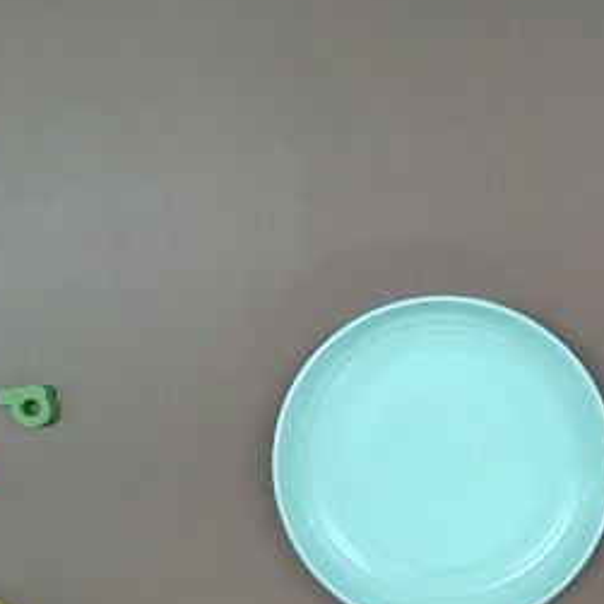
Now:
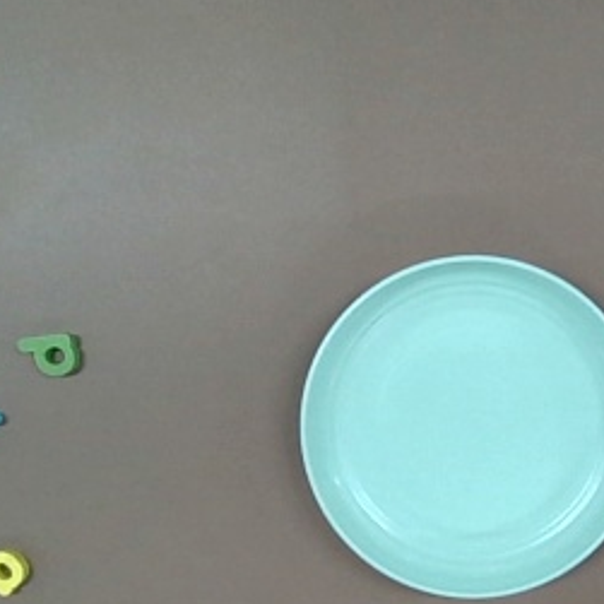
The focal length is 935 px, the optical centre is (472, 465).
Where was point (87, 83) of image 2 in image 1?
[55, 140]
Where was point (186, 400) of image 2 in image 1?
[161, 447]
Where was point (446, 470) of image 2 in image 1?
[420, 507]
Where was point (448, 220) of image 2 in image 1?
[413, 261]
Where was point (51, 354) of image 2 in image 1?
[27, 406]
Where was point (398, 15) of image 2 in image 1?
[356, 64]
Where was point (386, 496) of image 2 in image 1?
[361, 535]
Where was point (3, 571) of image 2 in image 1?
out of view
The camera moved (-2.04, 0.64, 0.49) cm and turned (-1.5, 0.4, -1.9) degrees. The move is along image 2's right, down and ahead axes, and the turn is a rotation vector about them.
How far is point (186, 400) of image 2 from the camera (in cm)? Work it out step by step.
Match in image 1: (161, 447)
Lens distortion: small
Without the rotation = (161, 447) rotated by (1.5, -0.4, 1.9) degrees = (155, 412)
Parallax in x = 155 - 186 = -31 px
Pixels from centre = 155 - 472 = -317 px
Depth = (focal length · move right - pixels from centre · move ahead) / parallax = (935 · (-2.04) - (-317) · 0.49) / (-31) = (-1907.4 - (-155.33)) / (-31) = -1752.07 / (-31) = 56.5 cm
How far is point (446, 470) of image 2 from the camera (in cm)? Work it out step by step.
Match in image 1: (420, 507)
Lens distortion: small
Without the rotation = (420, 507) rotated by (1.5, -0.4, 1.9) degrees = (413, 481)
Parallax in x = 413 - 446 = -33 px
Pixels from centre = 413 - 472 = -59 px
Depth = (focal length · move right - pixels from centre · move ahead) / parallax = (935 · (-2.04) - (-59) · 0.49) / (-33) = (-1907.4 - (-28.91)) / (-33) = -1878.49 / (-33) = 56.9 cm
